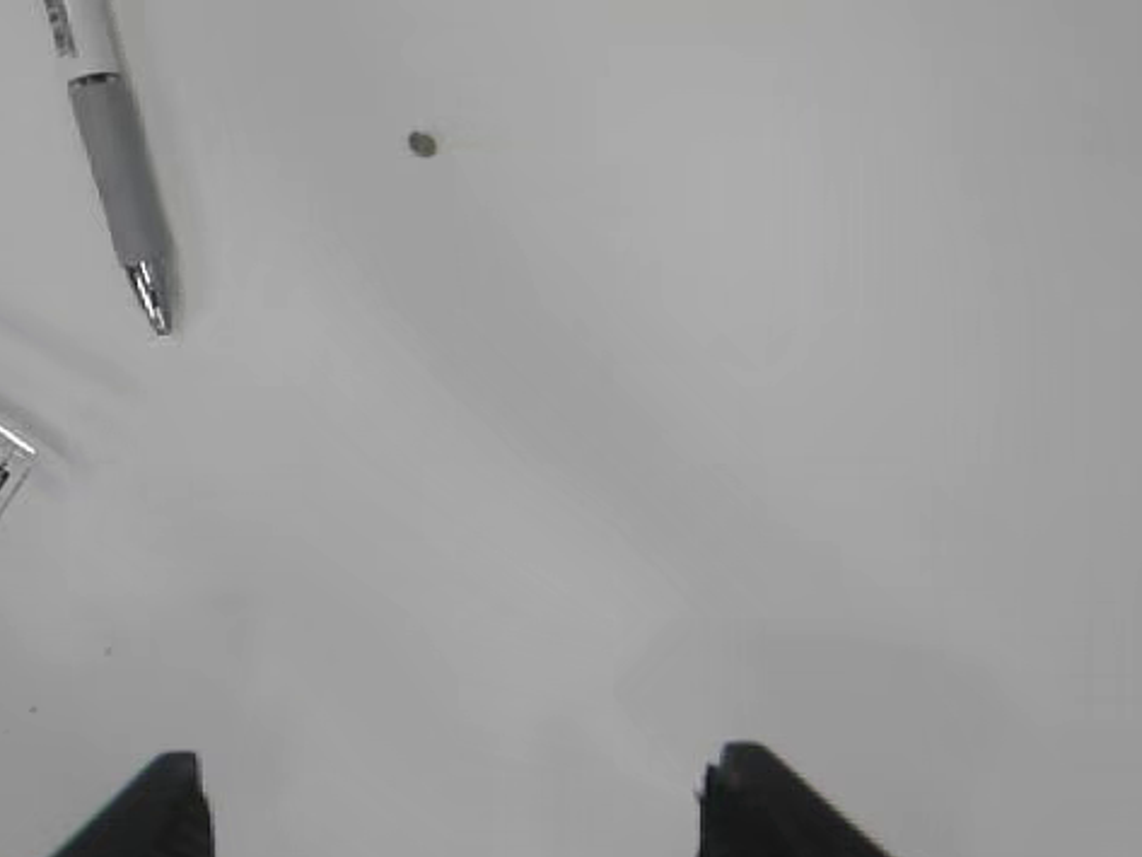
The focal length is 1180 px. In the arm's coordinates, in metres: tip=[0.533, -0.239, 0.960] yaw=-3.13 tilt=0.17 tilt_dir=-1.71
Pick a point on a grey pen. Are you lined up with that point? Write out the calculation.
Grey pen: pixel (124, 133)
Going straight down, the gripper lands at: (421, 459)
Gap right in the picture: about -0.064 m
Gap up in the picture: about 0.073 m
Picture right, in the arm's axes = (cos(yaw), sin(yaw)) = (cos(-3.13), sin(-3.13)) = (-1.000, -0.012)
Picture up, in the arm's axes = (-sin(yaw), cos(yaw)) = (0.012, -1.000)
Move = gap right * picture right + gap up * picture up = -0.064 * (-1.000, -0.012) + 0.073 * (0.012, -1.000) = (0.065, -0.072) m
Goal = tip + move = (0.533, -0.239) + (0.065, -0.072) = (0.598, -0.311) m
Length of the move = sqrt(0.065^2 + (-0.072)^2) = 0.097 m
Lined up (within 0.02 m)? 0.097 >= 0.02, so no
